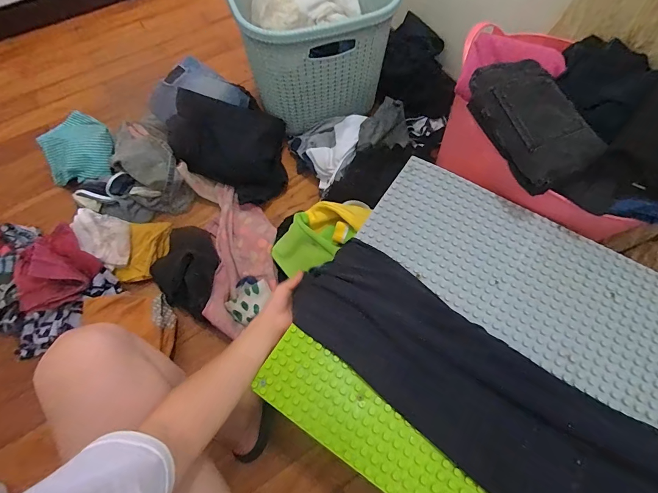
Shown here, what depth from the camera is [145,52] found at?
1274 mm

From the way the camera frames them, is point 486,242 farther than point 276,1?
No

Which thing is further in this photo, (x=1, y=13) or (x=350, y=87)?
(x=1, y=13)

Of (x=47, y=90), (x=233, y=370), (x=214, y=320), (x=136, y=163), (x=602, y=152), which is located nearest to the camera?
(x=233, y=370)

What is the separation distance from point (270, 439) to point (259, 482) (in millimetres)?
78

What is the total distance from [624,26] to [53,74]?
1.587 m

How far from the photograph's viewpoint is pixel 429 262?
1.933 feet

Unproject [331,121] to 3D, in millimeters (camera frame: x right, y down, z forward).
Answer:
(6, -360, 1012)

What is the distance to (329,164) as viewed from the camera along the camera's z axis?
956 millimetres

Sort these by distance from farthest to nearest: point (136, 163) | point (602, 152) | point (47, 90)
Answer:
1. point (47, 90)
2. point (136, 163)
3. point (602, 152)

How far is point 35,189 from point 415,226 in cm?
115.5

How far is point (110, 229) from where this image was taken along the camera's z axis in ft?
2.752

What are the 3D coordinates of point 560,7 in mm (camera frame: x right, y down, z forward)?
(489, -505, 743)

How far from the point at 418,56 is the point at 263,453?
3.583ft

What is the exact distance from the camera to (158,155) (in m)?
0.910

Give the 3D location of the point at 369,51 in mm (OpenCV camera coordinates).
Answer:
(101, -487, 876)

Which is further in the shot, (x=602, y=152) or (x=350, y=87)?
(x=350, y=87)

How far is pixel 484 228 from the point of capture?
0.616 meters

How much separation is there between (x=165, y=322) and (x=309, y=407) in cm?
47.0

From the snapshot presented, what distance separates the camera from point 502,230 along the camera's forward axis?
616 mm

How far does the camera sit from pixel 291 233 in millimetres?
785

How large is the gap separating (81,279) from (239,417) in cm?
51.3

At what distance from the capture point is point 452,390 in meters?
0.524
